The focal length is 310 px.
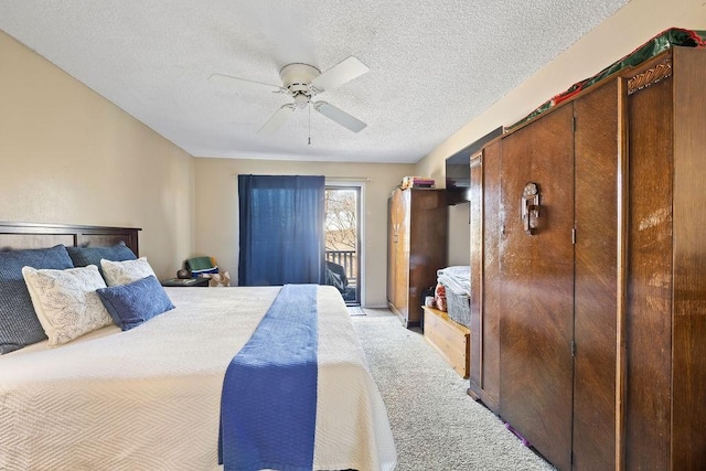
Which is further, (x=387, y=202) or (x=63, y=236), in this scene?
(x=387, y=202)

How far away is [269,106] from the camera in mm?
2865

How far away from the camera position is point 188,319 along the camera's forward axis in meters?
2.00

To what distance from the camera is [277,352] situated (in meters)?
1.41

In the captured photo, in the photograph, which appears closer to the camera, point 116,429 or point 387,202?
point 116,429

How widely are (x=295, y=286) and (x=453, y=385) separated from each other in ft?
5.46

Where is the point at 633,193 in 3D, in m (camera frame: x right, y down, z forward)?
(1.02, -0.15, 1.13)

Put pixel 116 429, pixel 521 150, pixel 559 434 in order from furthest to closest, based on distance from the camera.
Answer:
pixel 521 150, pixel 559 434, pixel 116 429

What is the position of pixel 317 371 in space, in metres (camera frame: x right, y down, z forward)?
(-0.15, 0.56, 1.28)

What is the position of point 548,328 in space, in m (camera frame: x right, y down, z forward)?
(1.00, 0.47, 1.58)

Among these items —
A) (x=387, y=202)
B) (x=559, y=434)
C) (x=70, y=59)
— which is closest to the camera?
(x=559, y=434)

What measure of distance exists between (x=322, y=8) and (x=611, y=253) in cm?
177

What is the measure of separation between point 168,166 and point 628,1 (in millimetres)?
4421

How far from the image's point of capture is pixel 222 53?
2.03 m

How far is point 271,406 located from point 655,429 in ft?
4.41

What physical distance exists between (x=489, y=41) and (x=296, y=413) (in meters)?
2.26

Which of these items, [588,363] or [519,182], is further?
[519,182]

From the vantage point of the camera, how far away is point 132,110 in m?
3.02

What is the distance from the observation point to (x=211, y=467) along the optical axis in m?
1.20

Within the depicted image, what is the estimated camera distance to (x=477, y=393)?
2.29m

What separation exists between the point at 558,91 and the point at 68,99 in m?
3.49

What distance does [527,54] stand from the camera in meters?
2.04

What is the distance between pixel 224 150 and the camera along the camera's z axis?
14.5 feet
